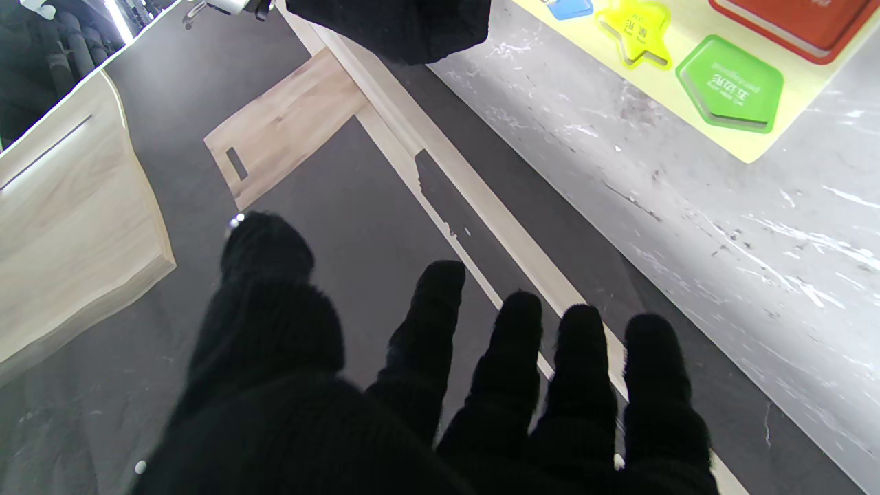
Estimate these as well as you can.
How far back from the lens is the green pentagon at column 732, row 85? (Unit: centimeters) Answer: 16.2 centimeters.
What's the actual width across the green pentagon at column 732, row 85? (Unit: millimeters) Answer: I'd put it at 46 millimeters.
